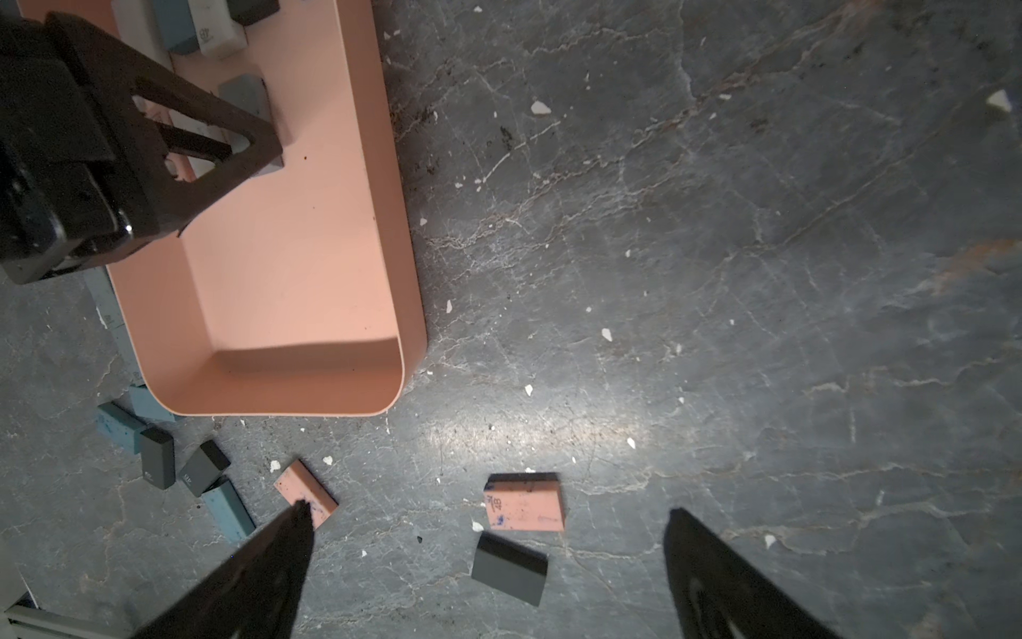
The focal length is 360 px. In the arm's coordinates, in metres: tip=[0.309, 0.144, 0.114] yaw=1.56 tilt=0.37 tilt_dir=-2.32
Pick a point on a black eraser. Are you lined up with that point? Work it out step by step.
Black eraser: at (509, 570)
Where the gripper would land: (551, 377)
Gap right in the image ≈ -0.020 m
Gap up in the image ≈ -0.118 m
Image right, in the arm's axes = (cos(yaw), sin(yaw)) = (cos(1.56), sin(1.56)) = (0.011, 1.000)
Image up, in the arm's axes = (-sin(yaw), cos(yaw)) = (-1.000, 0.011)
Move = gap right × image right + gap up × image up = -0.020 × (0.011, 1.000) + (-0.118) × (-1.000, 0.011) = (0.118, -0.021) m
New position = tip + move = (0.309, 0.144) + (0.118, -0.021) = (0.427, 0.123) m
Distance to move = √(0.118² + (-0.021)²) = 0.120 m
Lined up (within 0.02 m)? 0.120 ≥ 0.02, so no
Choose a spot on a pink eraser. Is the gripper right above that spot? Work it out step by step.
Pink eraser: at (525, 506)
Where the gripper would land: (551, 377)
Gap right in the image ≈ -0.010 m
Gap up in the image ≈ -0.071 m
Image right, in the arm's axes = (cos(yaw), sin(yaw)) = (cos(1.56), sin(1.56)) = (0.011, 1.000)
Image up, in the arm's axes = (-sin(yaw), cos(yaw)) = (-1.000, 0.011)
Move = gap right × image right + gap up × image up = -0.010 × (0.011, 1.000) + (-0.071) × (-1.000, 0.011) = (0.071, -0.011) m
New position = tip + move = (0.309, 0.144) + (0.071, -0.011) = (0.380, 0.133) m
Distance to move = √(0.071² + (-0.011)²) = 0.072 m
Lined up (within 0.02 m)? 0.072 ≥ 0.02, so no
